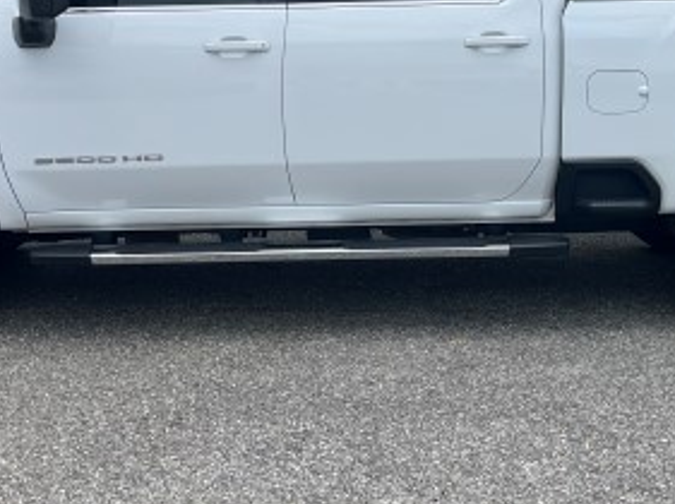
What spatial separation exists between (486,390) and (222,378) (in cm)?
107

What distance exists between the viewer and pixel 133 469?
14.3 feet

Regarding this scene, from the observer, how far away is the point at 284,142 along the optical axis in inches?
225

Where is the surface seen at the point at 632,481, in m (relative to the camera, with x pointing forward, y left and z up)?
(4.19, -0.93, -0.72)

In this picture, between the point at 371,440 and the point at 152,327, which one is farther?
the point at 152,327

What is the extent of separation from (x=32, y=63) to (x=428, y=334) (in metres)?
2.12

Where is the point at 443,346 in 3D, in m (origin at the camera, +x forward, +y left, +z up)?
(5.83, -0.47, -0.42)

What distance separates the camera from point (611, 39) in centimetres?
564

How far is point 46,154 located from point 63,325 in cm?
96

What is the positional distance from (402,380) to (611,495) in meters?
1.39

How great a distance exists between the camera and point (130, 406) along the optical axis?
16.4 feet

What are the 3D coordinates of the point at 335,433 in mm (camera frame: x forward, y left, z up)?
(4683, 8, -636)

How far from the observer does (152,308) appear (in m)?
6.59

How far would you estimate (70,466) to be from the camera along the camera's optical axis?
4.38 meters

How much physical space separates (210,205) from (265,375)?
87 cm

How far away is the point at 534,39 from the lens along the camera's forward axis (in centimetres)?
567

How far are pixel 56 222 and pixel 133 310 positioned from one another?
85 centimetres

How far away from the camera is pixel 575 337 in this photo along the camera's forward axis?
19.6 ft

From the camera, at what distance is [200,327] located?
6.21m
